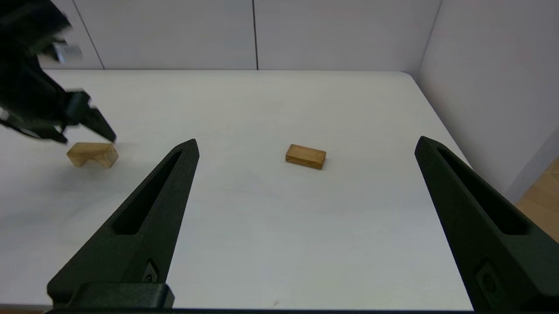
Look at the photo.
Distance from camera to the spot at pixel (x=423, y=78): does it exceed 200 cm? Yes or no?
no
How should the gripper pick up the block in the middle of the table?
Close the jaws gently on opposite sides
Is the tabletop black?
No, it's white
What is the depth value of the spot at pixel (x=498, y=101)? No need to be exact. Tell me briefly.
Maybe 42 cm.
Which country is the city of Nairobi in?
Nairobi is in Kenya.
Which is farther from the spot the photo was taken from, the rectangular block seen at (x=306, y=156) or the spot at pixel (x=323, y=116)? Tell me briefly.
The spot at pixel (x=323, y=116) lies farther out.
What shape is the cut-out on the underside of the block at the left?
A curved arch
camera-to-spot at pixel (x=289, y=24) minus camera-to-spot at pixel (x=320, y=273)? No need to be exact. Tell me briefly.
The spot at pixel (x=289, y=24) sits 32 cm further back.
